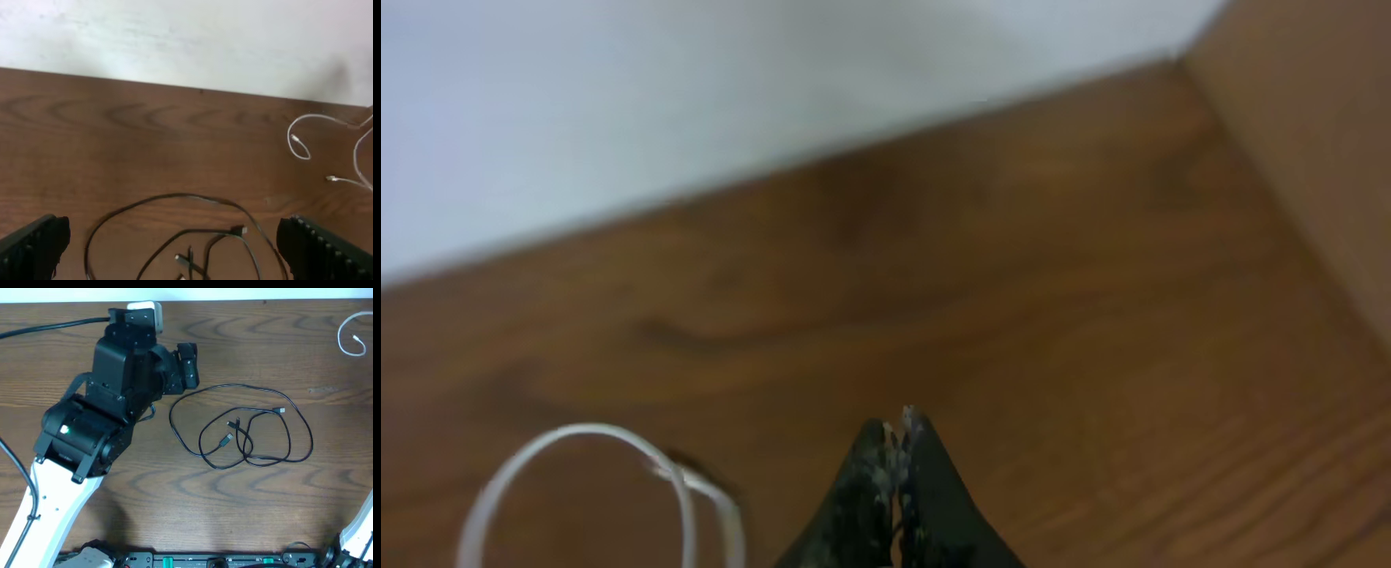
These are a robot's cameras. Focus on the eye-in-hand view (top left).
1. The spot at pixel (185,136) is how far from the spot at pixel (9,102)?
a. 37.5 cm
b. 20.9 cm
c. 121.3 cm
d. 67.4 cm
a
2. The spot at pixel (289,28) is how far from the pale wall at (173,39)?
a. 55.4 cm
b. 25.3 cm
b
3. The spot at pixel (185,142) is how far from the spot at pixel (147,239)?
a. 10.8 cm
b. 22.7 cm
b
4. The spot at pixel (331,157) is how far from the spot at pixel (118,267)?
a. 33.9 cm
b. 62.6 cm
b
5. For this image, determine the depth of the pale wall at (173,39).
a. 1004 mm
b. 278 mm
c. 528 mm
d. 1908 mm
c
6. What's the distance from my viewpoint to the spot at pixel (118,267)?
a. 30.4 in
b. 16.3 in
b
